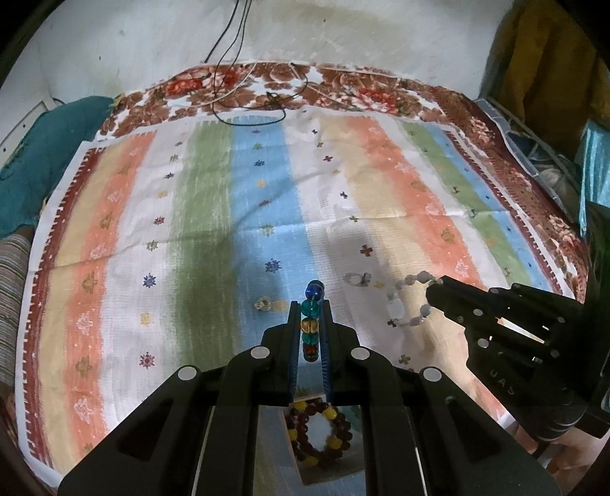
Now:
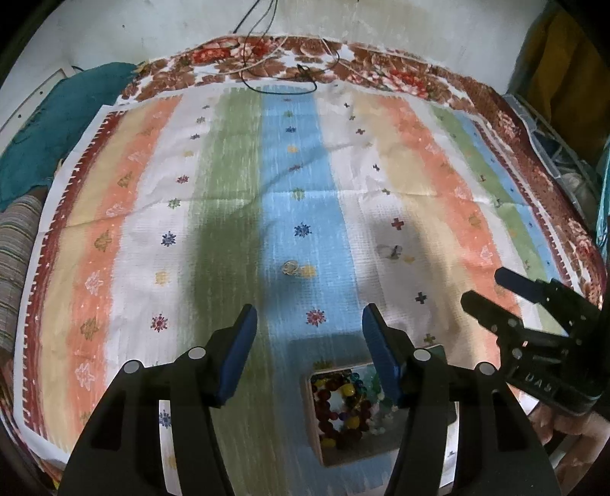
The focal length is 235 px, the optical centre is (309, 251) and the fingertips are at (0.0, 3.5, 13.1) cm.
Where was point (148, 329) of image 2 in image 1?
[137, 367]
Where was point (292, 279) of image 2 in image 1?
[266, 315]
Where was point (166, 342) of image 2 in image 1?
[155, 379]
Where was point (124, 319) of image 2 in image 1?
[115, 358]
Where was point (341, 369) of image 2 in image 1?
[319, 396]
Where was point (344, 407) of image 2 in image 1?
[329, 429]
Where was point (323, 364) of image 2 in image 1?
[301, 392]
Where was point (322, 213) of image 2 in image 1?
[291, 247]
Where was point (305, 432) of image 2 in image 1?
[287, 453]
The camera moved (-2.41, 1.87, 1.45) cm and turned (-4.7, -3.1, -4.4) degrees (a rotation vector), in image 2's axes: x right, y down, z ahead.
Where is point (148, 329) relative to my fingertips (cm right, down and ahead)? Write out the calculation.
In image 1: (137, 367)
Lens distortion: too large to triangulate
Estimated depth ≈ 21.7 cm
Right of the camera ≈ -18.9 cm
Down from the camera ≈ 9.2 cm
Offset = (right, down, depth) − fingertips = (-18.9, 9.2, 21.7) − (0.0, 3.5, 13.1) = (-18.9, 5.7, 8.6) cm
Between the fingers? no
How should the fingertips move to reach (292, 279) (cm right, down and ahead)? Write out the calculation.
In image 1: (266, 315)
Lens distortion: too large to triangulate
Estimated depth ≈ 27.9 cm
Right of the camera = (x − centre x) × depth / focal length = (292 − 309) × 27.9 / 235 = -2.0 cm
Down from the camera = (y − centre y) × depth / focal length = (279 − 251) × 27.9 / 235 = 3.3 cm
Offset = (right, down, depth) − fingertips = (-2.0, 3.3, 27.9) − (0.0, 3.5, 13.1) = (-2.0, -0.2, 14.8) cm
Between the fingers? no
